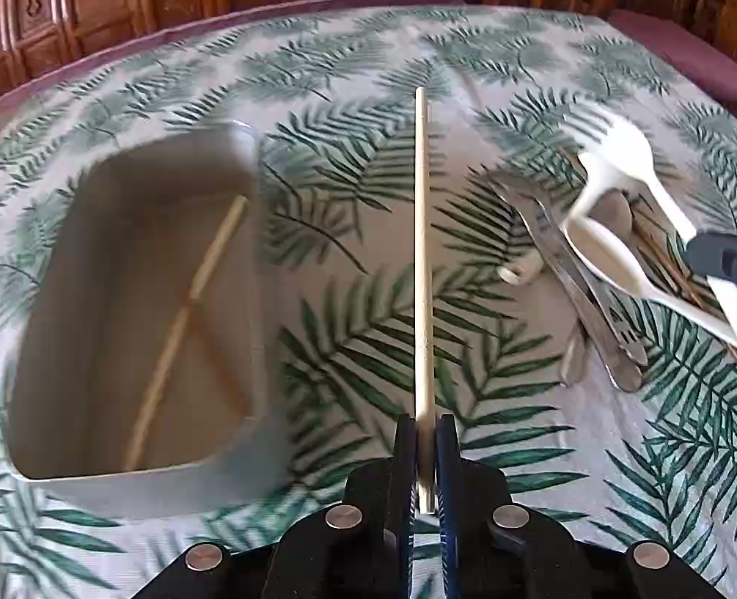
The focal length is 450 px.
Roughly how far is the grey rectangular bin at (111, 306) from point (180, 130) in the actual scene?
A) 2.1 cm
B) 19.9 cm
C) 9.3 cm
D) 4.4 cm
B
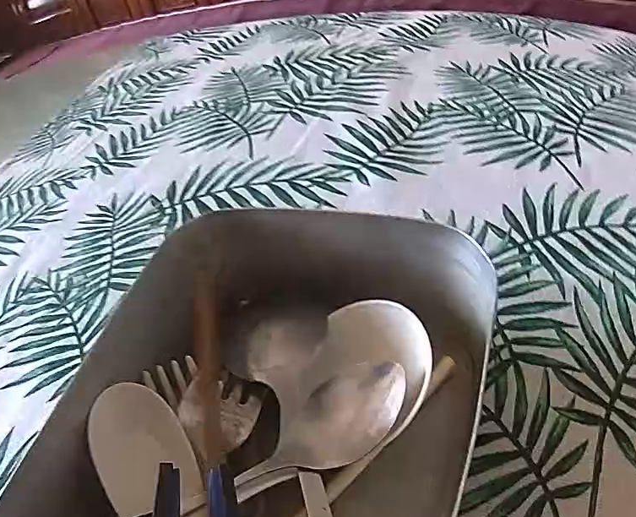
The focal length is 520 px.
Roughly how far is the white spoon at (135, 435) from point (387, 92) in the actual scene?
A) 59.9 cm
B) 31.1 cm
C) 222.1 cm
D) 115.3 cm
B
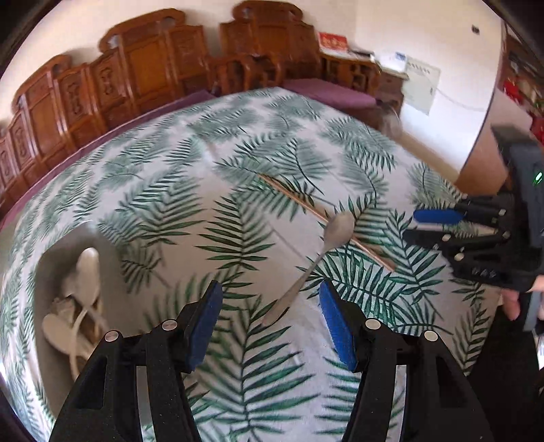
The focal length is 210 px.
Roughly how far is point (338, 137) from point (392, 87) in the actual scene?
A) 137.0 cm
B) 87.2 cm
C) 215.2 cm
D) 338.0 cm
A
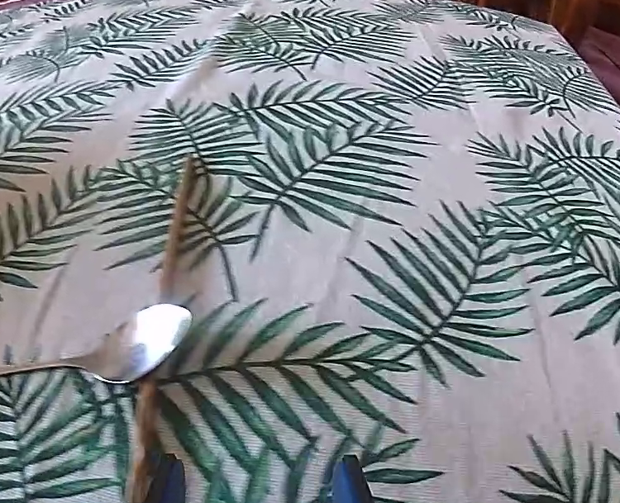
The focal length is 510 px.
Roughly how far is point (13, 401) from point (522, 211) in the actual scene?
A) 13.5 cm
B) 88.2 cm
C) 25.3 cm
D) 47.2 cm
C
